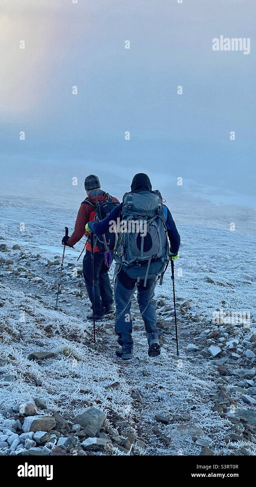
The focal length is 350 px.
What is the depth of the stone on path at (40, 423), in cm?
359.4
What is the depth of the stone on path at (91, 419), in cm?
395.5
